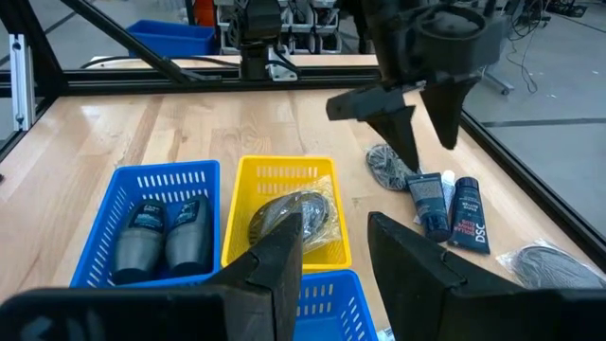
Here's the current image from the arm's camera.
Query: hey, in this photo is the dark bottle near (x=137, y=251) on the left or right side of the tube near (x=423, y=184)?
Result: Left.
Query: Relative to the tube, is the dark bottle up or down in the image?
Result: Down.
